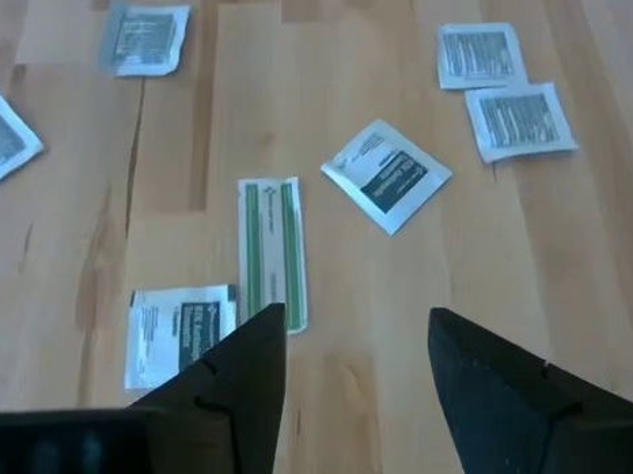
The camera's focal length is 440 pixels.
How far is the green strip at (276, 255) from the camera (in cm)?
23.6
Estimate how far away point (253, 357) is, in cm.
7.7
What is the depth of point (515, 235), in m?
0.240
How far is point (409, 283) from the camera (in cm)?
23.1
